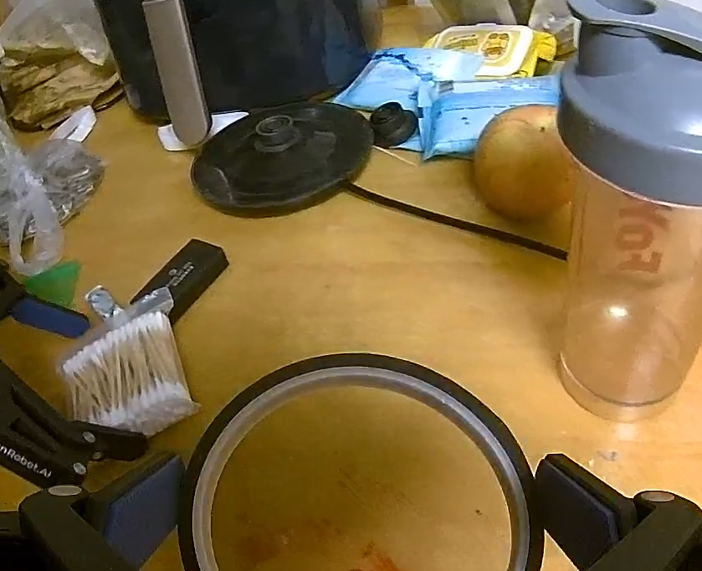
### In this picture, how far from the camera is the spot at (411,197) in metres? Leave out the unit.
0.446

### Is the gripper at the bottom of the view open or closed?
Open, around a ring

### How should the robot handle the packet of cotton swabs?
Grip the packet gently and keep it level so the swabs don't get crushed or spill out.

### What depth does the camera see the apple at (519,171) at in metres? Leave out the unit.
0.375

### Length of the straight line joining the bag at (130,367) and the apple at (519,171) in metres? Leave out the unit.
0.262

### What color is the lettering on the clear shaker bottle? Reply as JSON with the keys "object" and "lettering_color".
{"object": "shaker bottle", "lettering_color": "red"}

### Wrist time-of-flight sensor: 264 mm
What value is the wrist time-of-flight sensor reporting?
264 mm

